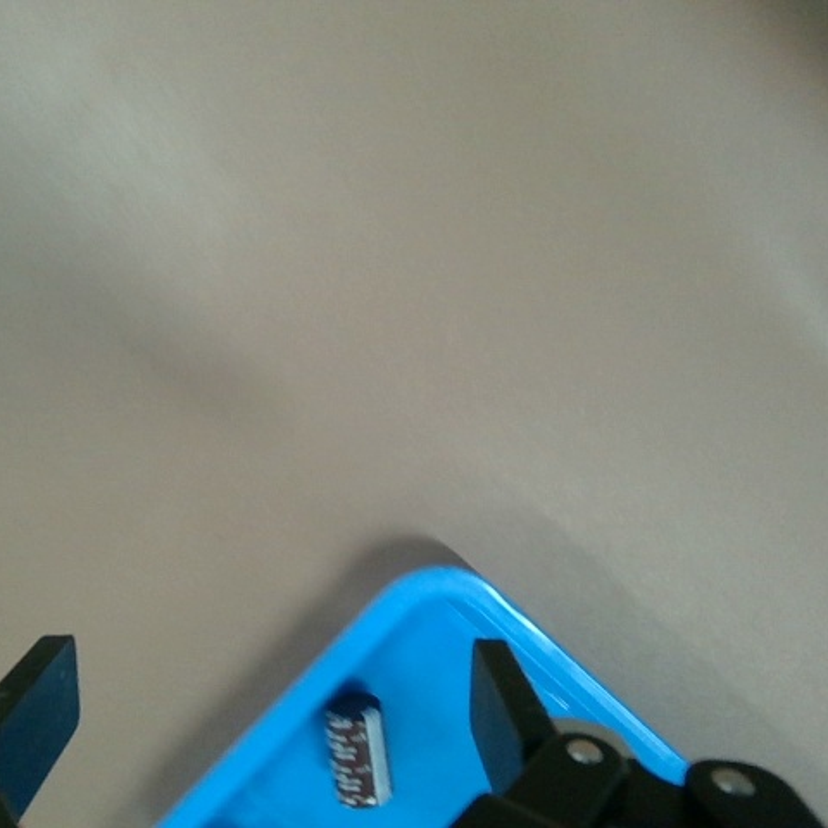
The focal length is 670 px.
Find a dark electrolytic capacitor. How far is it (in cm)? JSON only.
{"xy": [354, 716], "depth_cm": 32.3}
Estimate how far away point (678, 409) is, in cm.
33.4
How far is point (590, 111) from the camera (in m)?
0.324
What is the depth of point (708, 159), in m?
0.324
